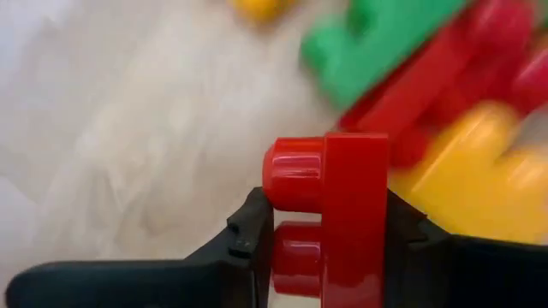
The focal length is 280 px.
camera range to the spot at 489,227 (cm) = 12.0
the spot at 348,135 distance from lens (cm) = 8.0
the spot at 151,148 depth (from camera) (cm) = 15.6
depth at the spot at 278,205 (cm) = 9.1
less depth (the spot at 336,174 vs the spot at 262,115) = spot at 336,174
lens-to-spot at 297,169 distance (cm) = 8.7
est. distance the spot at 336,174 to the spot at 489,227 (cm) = 8.9
